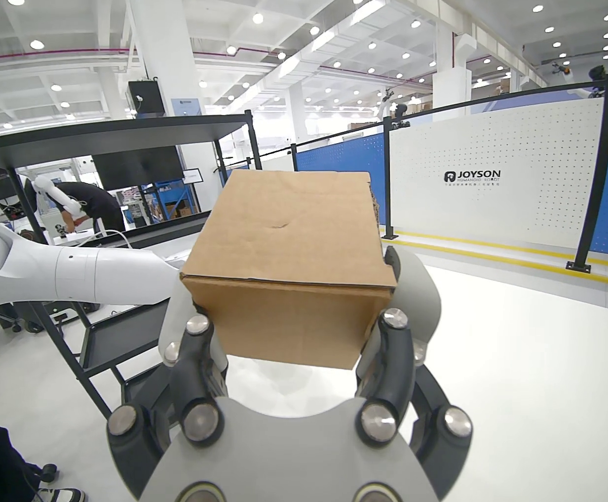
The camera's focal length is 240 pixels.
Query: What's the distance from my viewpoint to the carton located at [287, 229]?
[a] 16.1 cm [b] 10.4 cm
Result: [b]
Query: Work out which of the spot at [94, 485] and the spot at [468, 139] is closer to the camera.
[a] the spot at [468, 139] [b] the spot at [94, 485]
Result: [b]
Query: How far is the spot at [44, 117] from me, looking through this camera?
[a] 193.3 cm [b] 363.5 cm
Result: [b]
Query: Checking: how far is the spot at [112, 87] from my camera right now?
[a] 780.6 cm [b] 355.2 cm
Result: [b]
